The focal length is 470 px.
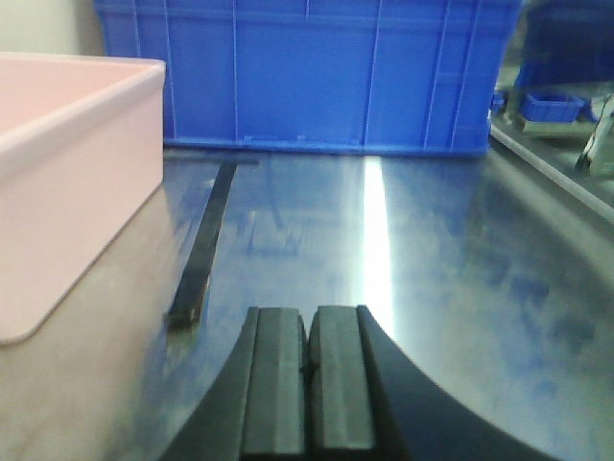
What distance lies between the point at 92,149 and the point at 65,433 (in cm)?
15.4

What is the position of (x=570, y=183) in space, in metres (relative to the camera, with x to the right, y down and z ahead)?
(0.240, -0.028, 0.438)

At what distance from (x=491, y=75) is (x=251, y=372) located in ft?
1.535

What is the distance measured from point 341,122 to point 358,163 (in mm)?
55

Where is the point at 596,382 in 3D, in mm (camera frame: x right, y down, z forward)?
(137, 80, 227)

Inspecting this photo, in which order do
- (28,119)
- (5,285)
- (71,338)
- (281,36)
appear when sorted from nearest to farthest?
(5,285) < (71,338) < (28,119) < (281,36)

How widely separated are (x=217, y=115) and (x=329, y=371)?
45.2 cm

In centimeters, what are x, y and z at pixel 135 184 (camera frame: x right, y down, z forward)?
(-12.9, -2.2, 35.6)

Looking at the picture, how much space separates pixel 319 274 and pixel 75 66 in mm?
271

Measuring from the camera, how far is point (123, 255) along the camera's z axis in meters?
0.311

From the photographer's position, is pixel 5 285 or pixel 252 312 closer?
pixel 252 312

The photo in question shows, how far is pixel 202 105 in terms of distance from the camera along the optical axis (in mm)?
500

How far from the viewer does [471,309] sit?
275mm

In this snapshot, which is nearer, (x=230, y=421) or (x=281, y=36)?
(x=230, y=421)

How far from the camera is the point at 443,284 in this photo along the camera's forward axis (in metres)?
0.297

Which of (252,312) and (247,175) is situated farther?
(247,175)

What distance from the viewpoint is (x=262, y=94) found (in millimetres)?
496

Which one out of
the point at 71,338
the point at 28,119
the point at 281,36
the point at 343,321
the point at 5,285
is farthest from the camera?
the point at 281,36

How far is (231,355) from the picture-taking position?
92 mm

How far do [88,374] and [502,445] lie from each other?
206mm

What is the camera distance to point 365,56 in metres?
0.476

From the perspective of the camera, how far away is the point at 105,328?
0.247 metres

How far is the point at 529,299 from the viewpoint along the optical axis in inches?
11.31
